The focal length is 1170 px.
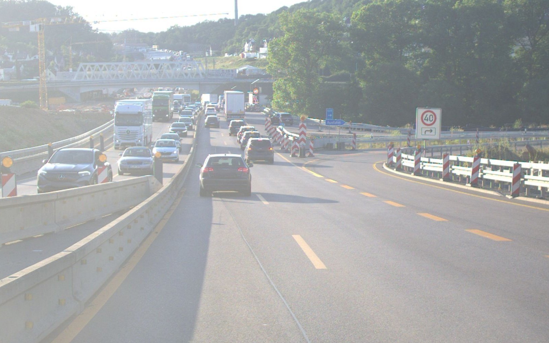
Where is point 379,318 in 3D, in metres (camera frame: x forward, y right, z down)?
(11.35, 1.02, 1.42)

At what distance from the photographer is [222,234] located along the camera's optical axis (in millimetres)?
22905

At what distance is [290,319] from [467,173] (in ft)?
136

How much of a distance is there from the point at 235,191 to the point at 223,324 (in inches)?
1077

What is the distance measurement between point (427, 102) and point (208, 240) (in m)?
39.8

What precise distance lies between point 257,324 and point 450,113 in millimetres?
49832

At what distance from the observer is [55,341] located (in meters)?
9.77

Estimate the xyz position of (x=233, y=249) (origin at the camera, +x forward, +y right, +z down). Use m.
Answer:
(19.34, -0.69, 1.28)

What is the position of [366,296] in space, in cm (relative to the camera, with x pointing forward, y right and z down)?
(1321, 104, 141)

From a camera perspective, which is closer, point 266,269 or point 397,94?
point 266,269

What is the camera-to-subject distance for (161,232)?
74.8ft

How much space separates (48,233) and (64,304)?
11346mm

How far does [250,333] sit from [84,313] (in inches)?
70.9

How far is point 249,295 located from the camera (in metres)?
13.1

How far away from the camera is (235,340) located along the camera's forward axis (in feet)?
32.6

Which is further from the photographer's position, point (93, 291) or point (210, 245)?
point (210, 245)

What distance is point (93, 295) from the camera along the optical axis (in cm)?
1189

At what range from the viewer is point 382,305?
12.2m

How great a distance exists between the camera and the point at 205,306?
477 inches

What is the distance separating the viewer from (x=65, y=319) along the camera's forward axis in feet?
33.5

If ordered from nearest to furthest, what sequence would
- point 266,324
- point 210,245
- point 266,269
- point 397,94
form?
point 266,324 < point 266,269 < point 210,245 < point 397,94

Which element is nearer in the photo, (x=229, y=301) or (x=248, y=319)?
(x=248, y=319)

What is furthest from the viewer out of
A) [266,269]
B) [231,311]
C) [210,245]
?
[210,245]
